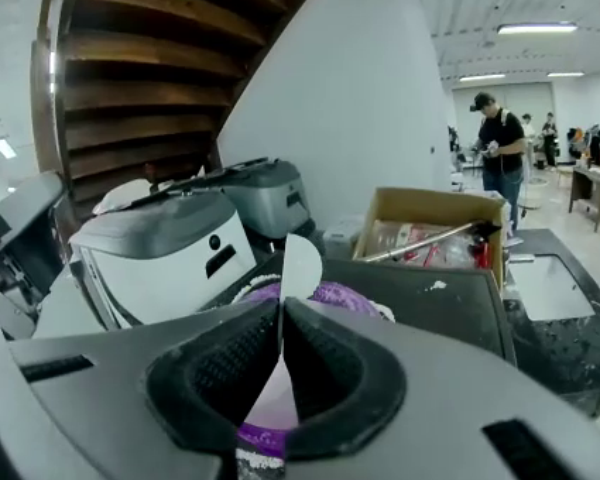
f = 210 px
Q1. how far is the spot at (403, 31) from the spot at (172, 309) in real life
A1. roughly 178.1 cm

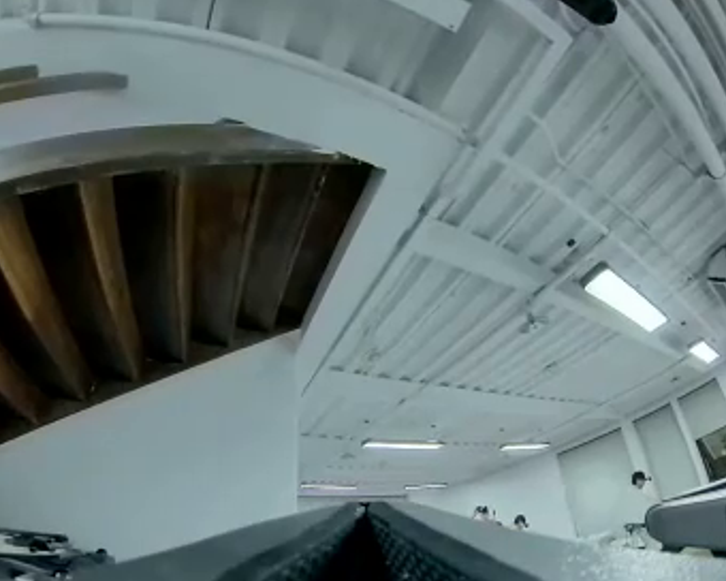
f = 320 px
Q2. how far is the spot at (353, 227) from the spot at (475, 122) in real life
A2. roughly 67.7 cm

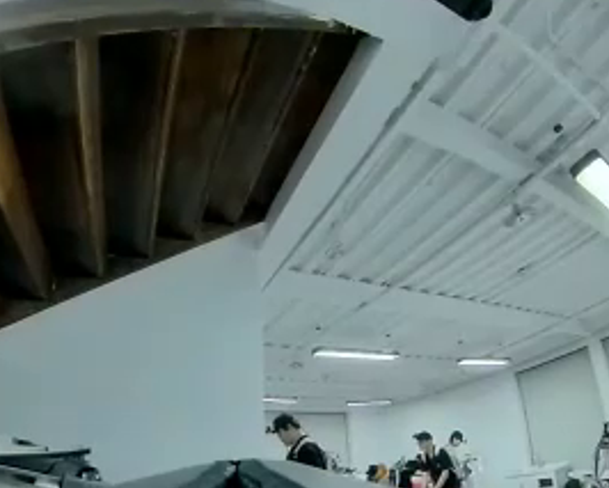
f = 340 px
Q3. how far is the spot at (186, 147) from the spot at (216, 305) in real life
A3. roughly 89.0 cm

